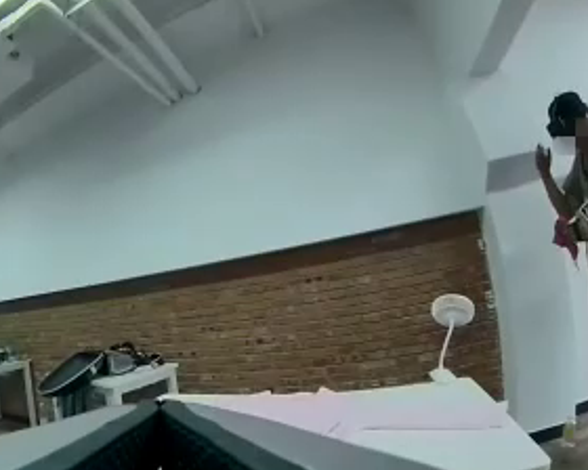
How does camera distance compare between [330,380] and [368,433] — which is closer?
[368,433]

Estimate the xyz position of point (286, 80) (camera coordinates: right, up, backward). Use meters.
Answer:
(0.000, 1.101, -2.248)

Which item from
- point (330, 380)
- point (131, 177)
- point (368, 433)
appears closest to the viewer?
point (368, 433)

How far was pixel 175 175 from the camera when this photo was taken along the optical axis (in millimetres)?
2238

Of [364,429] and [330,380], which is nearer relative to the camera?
[364,429]

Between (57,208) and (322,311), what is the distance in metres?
2.437

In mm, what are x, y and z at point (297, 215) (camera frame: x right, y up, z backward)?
(22, 126, -2104)

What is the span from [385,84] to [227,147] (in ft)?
3.784

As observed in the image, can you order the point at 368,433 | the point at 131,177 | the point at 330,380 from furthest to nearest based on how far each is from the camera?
the point at 131,177, the point at 330,380, the point at 368,433

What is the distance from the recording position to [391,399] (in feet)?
3.201

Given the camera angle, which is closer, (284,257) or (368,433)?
(368,433)

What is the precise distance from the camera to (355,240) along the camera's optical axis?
7.094 ft

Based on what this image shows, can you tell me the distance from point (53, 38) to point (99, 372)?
2480 millimetres

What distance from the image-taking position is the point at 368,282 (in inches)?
83.23

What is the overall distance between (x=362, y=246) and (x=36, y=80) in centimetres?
290.7

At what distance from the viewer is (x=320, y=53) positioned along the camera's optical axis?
2247 millimetres

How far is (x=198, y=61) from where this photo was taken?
2.366 metres

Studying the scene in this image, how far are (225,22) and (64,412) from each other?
3.015 m

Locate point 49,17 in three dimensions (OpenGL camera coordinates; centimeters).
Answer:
(-153.9, 161.3, -152.6)

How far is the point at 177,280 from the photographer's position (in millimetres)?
2247

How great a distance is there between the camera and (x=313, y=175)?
2.127m

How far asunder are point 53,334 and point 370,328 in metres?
2.713

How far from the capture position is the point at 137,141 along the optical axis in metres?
2.323
